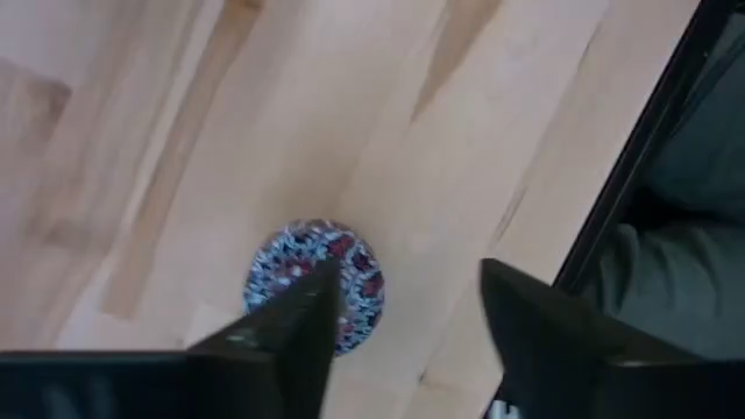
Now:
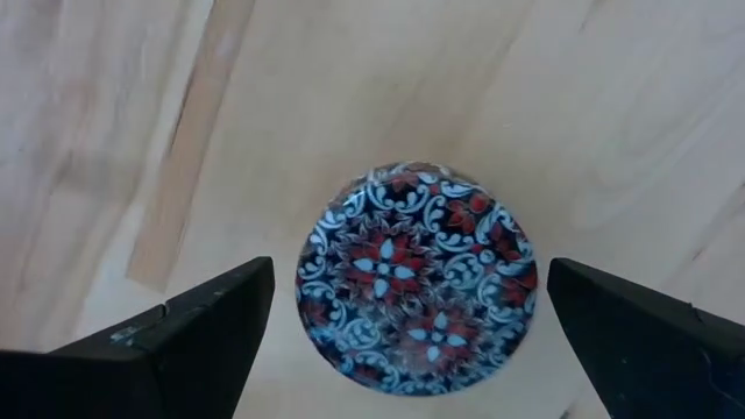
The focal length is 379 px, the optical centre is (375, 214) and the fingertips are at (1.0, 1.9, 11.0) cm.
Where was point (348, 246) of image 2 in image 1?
[271, 273]
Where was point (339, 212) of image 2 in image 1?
[268, 252]
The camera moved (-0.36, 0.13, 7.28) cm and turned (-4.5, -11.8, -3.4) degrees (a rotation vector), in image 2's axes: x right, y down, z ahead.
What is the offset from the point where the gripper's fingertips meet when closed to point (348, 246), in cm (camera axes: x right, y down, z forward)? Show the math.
Same point in image 1: (271, 273)
Lens distortion: small, but the shift is too small to rely on once the turn is undone
Depth ≈ 9.3 cm
Right of the camera = (x − centre x) × depth ÷ focal length = (348 − 375) × 9.3 ÷ 379 = -0.7 cm
Down from the camera = (y − centre y) × depth ÷ focal length = (246 − 214) × 9.3 ÷ 379 = 0.8 cm
Offset = (right, down, depth) − fingertips = (-0.7, 0.8, 9.3) − (1.0, 1.9, 11.0) = (-1.7, -1.1, -1.7) cm
Is that point where the fingertips would close? maybe
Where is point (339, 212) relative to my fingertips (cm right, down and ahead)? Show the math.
Same point in image 1: (268, 252)
Lens distortion: small
Without the rotation = (268, 252) rotated by (4.5, 11.8, 3.4) degrees = (348, 217)
Shift in x = 348 − 339 = 9 px, too small to triangulate
Depth ≈ 9.1 cm
Right of the camera = (x − centre x) × depth ÷ focal length = (339 − 375) × 9.1 ÷ 379 = -0.9 cm
Down from the camera = (y − centre y) × depth ÷ focal length = (212 − 214) × 9.1 ÷ 379 = 0.0 cm
Offset = (right, down, depth) − fingertips = (-0.9, 0.0, 9.1) − (1.0, 1.9, 11.0) = (-1.9, -1.9, -1.9) cm
Is that point where the fingertips would close? no
